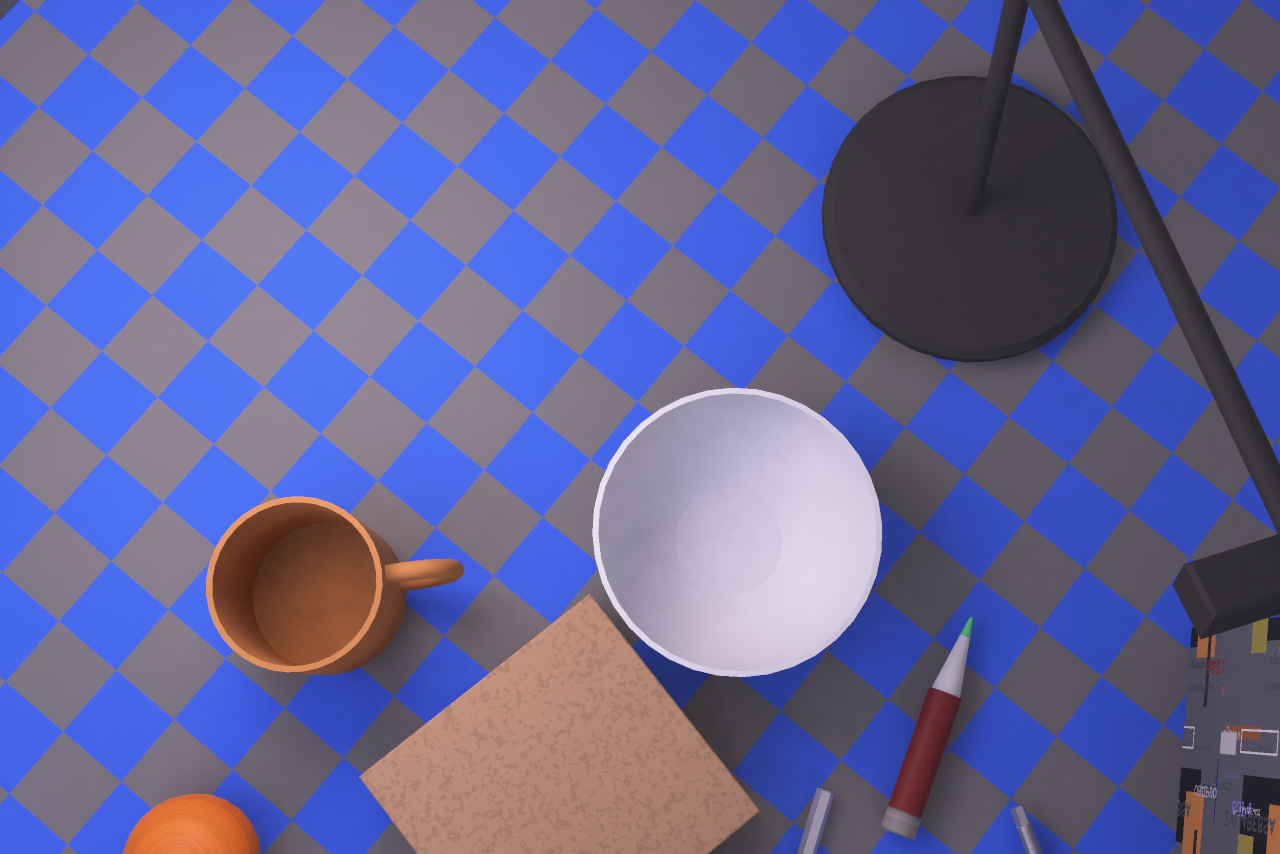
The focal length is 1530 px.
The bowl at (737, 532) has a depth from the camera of 33.5 in.
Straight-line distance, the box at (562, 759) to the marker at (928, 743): 7.9 in.
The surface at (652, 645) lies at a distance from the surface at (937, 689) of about 6.4 in.
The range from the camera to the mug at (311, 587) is 33.1 in.
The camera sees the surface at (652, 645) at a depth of 30.7 in.
